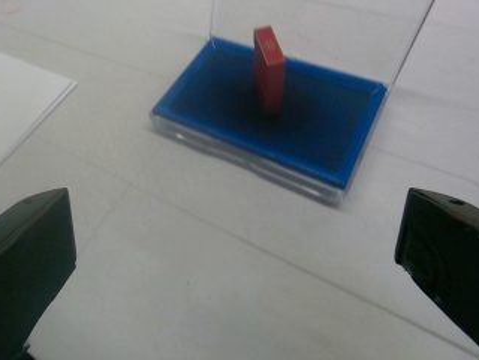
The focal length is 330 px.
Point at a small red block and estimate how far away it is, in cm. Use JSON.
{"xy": [270, 68], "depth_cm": 17.8}
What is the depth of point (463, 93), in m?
0.22
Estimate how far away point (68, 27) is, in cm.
31.3
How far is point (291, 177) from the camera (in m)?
0.20
